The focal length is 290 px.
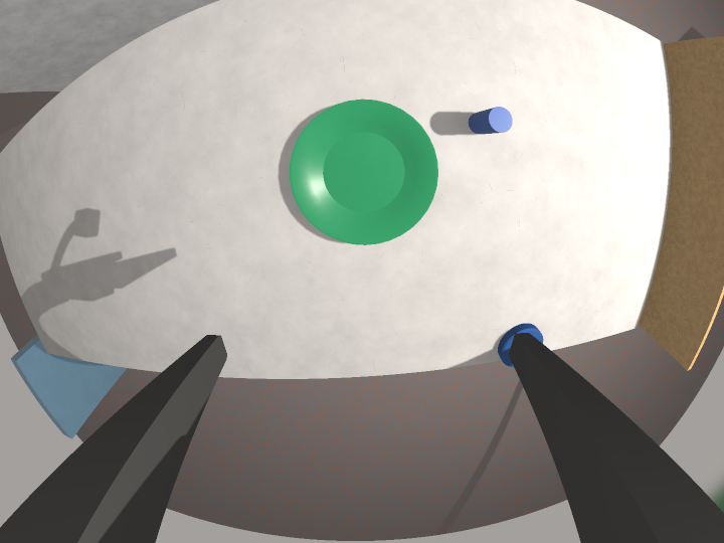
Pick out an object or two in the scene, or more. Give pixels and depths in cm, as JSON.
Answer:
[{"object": "cylinder", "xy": [491, 121], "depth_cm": 27.8}, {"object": "plate", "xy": [363, 172], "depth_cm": 36.9}]

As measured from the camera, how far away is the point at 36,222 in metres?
0.386

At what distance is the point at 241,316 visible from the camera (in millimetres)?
465

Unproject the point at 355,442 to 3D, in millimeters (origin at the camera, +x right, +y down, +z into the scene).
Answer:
(-43, 1121, 1696)

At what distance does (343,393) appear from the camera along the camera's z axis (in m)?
1.497

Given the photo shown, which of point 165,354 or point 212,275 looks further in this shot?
point 165,354

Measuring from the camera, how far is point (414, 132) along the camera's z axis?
1.093 feet

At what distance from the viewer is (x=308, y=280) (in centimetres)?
43.6

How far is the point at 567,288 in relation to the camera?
0.439 m

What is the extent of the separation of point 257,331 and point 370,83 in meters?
0.421

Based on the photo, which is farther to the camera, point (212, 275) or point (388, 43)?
point (212, 275)

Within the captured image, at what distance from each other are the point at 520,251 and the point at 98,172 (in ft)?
2.437

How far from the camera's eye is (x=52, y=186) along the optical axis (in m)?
0.357

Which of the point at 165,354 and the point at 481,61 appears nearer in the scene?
the point at 481,61

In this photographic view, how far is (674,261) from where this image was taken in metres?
0.381

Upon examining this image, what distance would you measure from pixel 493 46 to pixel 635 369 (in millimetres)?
2589

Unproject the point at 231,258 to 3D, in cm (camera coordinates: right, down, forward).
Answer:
(-20.1, -1.9, 42.3)

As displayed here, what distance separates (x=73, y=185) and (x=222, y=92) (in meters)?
0.386
